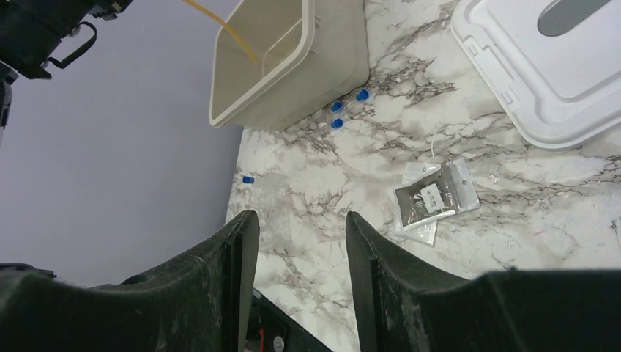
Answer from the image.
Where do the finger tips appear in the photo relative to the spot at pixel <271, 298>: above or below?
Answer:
Above.
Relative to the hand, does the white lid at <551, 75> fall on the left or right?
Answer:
Right.
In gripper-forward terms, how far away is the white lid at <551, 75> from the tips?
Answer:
6.9in.
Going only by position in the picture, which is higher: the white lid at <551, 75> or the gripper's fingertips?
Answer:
The white lid at <551, 75>.
